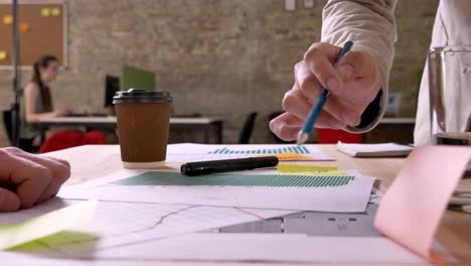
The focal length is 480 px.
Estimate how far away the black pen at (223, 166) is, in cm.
86.9
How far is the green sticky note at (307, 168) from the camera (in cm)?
91.5
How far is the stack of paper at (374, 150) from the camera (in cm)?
119.9
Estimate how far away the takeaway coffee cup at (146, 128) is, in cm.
94.0
